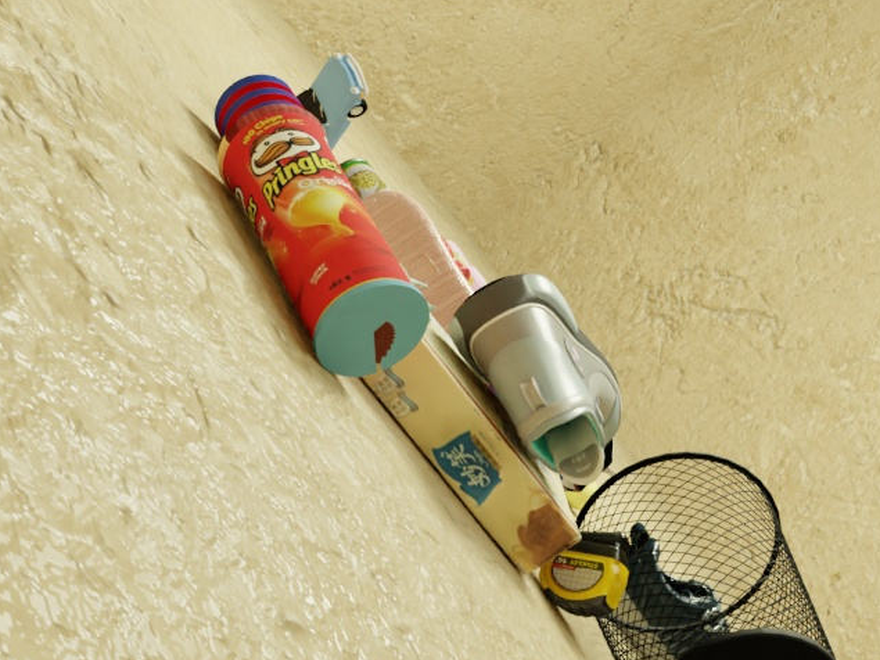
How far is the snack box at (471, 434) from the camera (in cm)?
99.5
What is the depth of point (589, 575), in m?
0.953
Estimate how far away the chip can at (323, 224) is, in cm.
90.5
